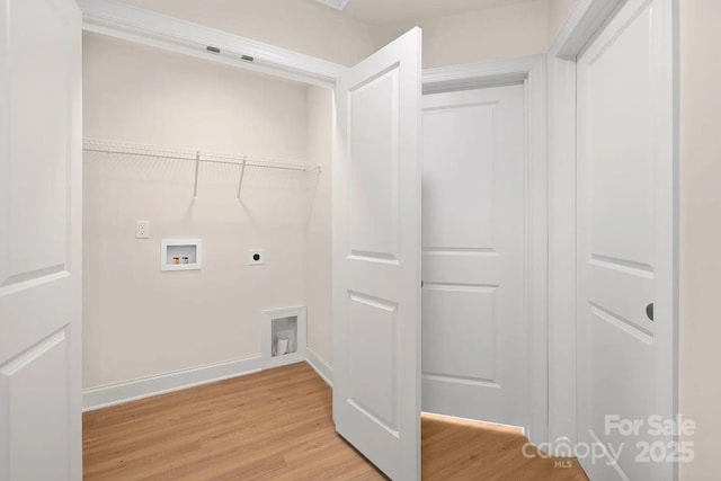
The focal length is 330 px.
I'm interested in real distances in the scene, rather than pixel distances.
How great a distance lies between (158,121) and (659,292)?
2.94 meters

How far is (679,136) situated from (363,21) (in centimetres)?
176

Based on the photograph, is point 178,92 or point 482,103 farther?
point 178,92

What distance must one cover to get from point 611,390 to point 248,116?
2.91m

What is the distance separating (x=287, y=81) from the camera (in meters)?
2.87

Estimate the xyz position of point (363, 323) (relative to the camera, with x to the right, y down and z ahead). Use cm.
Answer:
(1, 43, 169)

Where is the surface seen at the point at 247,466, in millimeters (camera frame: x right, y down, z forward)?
(-563, 1125, 1629)

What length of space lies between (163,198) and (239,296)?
945mm

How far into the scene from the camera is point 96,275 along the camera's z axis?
2197 millimetres

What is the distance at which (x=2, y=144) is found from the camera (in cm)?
81

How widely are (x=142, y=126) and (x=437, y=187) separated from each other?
6.91ft

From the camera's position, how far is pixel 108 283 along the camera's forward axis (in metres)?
2.24

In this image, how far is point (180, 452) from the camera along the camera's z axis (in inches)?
68.5

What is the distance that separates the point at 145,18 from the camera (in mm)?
1420

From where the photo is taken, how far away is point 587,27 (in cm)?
140

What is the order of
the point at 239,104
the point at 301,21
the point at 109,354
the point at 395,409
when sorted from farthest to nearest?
1. the point at 239,104
2. the point at 109,354
3. the point at 301,21
4. the point at 395,409

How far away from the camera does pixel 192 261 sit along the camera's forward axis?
2.54m

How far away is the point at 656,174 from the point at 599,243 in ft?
1.43

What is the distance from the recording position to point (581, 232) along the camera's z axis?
156 cm

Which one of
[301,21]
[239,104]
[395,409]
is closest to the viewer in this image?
[395,409]

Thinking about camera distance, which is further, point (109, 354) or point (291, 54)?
point (109, 354)

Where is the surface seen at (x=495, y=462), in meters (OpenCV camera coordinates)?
(0.67, 1.11, 1.64)
